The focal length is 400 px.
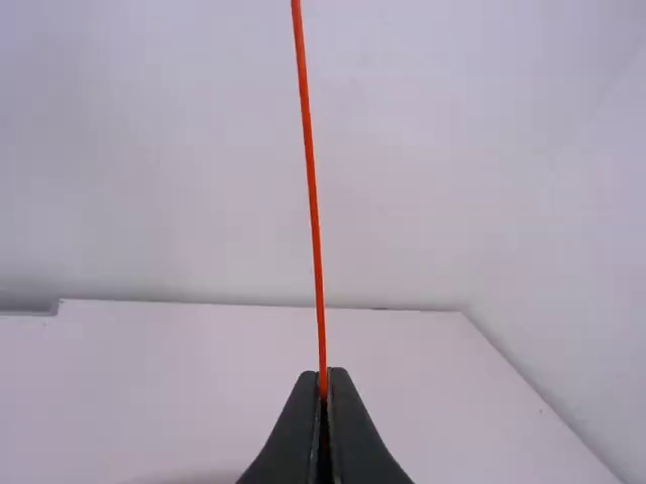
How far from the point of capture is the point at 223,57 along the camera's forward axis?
1.446ft

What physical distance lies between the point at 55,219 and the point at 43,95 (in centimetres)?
14.1

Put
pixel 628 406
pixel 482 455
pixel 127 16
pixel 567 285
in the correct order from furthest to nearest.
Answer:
pixel 567 285 → pixel 628 406 → pixel 482 455 → pixel 127 16

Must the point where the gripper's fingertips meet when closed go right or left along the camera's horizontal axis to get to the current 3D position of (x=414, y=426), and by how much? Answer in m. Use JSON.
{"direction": "right", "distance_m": 0.123}

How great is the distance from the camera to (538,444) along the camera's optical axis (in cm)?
61.2

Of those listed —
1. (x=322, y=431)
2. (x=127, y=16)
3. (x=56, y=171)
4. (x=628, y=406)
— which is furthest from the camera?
(x=628, y=406)

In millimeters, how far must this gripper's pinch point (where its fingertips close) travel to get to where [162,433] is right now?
379

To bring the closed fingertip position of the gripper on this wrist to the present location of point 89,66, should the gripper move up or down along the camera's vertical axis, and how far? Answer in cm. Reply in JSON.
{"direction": "up", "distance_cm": 21.6}

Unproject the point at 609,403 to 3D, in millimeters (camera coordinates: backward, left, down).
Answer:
(-651, -474, 262)

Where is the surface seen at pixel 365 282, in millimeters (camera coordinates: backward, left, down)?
(-743, -78, 68)

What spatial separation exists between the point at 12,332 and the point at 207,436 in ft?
0.80

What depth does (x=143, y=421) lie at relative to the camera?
1.318 ft

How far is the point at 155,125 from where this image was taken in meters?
0.45

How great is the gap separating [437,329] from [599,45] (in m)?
0.57

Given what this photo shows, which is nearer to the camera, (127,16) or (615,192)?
(127,16)

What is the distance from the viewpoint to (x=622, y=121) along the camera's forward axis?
663mm

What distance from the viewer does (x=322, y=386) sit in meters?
0.08

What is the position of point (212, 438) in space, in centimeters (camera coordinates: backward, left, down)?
(-41.5, 11.8, 20.2)

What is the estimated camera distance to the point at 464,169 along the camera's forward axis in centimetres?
68.8

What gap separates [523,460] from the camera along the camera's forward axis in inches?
22.37

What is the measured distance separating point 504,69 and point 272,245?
1.468ft

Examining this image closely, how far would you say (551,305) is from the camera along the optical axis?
744mm

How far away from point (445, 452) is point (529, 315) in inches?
14.99

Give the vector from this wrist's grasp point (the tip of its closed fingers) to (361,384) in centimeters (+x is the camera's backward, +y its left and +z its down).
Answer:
(-47.8, -5.4, 16.5)

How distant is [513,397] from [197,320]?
55.3cm

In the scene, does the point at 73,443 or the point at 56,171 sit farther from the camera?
the point at 56,171

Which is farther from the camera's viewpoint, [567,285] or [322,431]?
[567,285]
